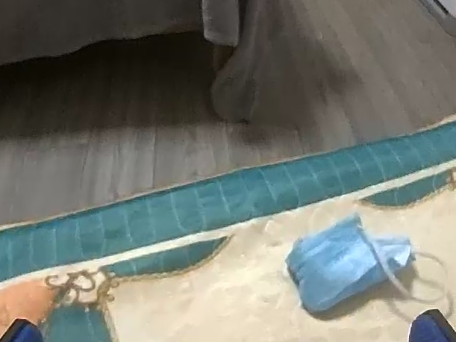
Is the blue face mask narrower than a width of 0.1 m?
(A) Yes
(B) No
A
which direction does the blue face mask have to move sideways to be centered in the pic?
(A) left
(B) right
A
